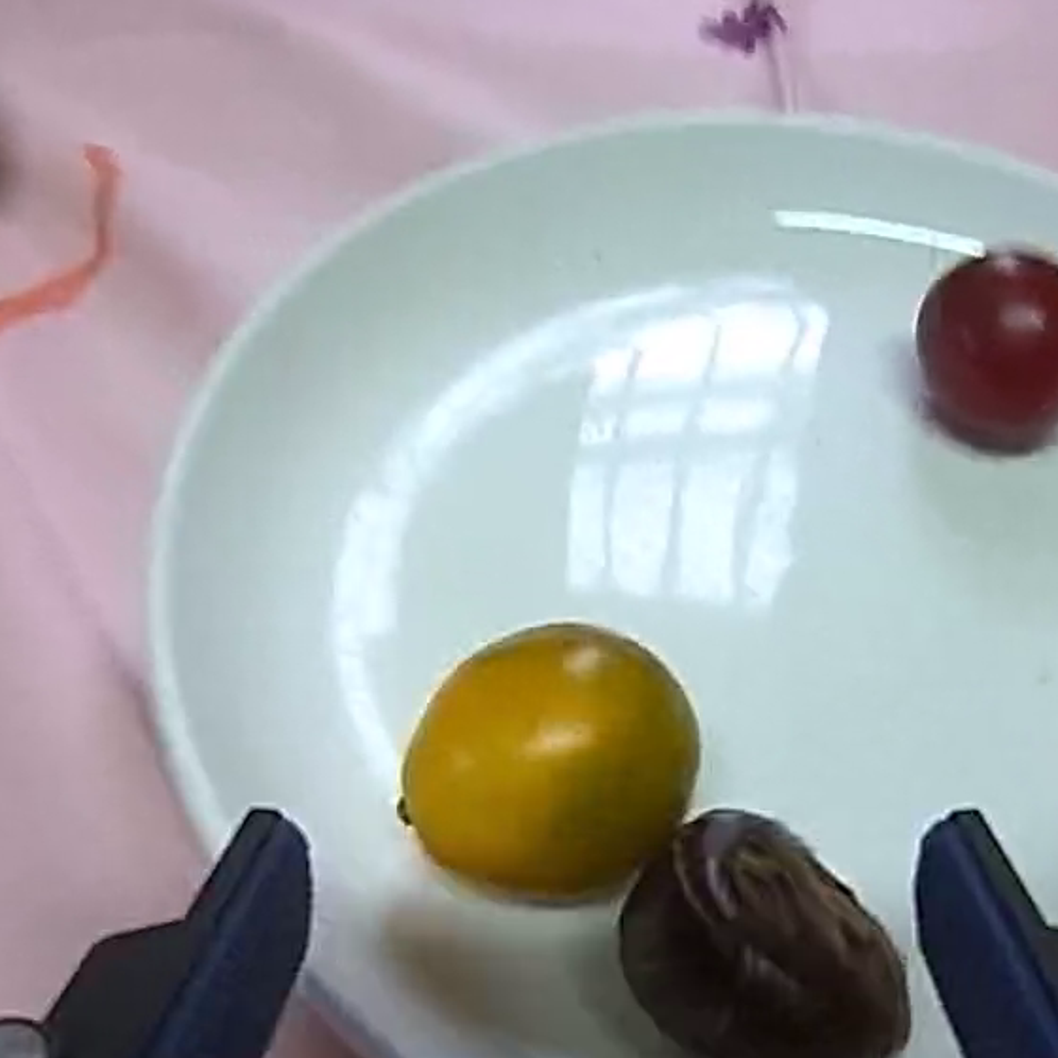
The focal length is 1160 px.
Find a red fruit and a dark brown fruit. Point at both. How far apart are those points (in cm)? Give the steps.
Red fruit: pixel (1004, 346), depth ≈ 22.4 cm
Dark brown fruit: pixel (760, 949), depth ≈ 14.0 cm
Difference across the image ≈ 10.9 cm
Depth difference = 22.4 - 14.0 = 8.4 cm
Total distance = √(difference across the image² + depth difference²) = √(10.9² + 8.4²) = 13.8 cm
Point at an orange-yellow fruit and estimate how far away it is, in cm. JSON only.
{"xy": [546, 758], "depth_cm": 15.5}
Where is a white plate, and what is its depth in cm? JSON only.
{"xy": [456, 384], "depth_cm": 23.9}
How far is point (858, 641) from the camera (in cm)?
20.9
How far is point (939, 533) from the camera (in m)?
0.227
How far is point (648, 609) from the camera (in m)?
0.211
